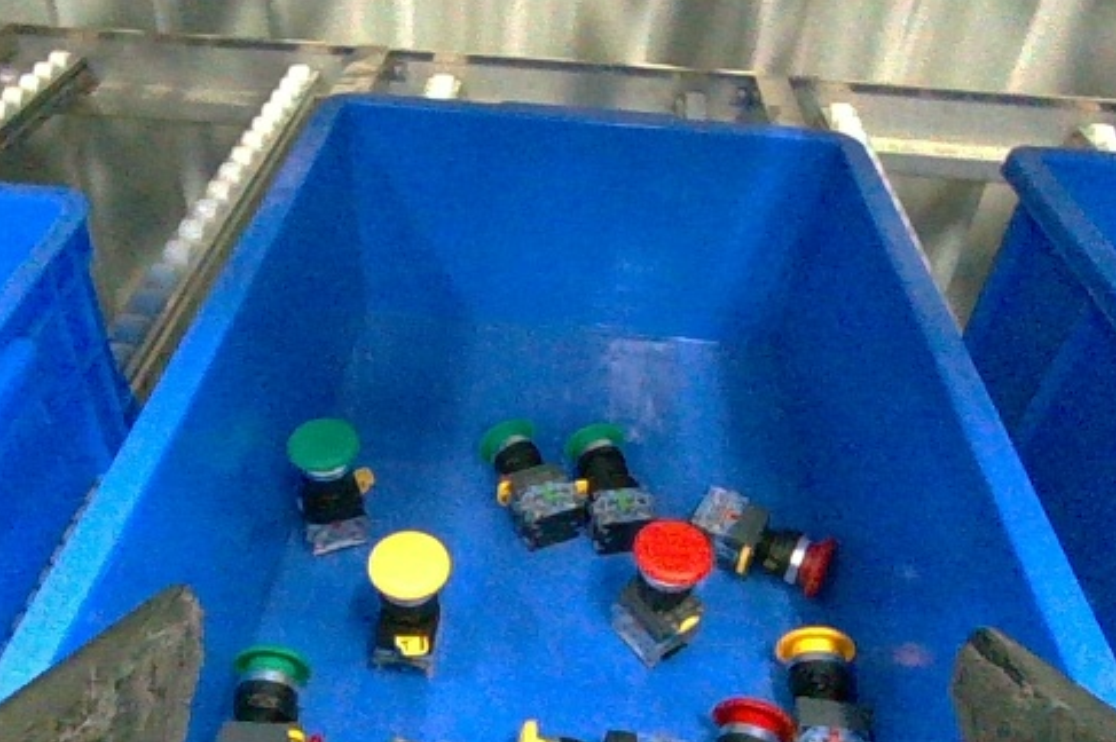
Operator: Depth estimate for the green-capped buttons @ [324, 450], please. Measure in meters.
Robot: ~0.511 meters
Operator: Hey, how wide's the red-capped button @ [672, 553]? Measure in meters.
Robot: ~0.040 meters
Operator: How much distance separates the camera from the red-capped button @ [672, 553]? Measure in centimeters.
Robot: ~45.5 centimeters
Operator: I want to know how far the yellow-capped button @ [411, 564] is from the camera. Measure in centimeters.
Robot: ~45.3 centimeters
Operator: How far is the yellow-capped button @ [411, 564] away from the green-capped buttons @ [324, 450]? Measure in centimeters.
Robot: ~9.7 centimeters
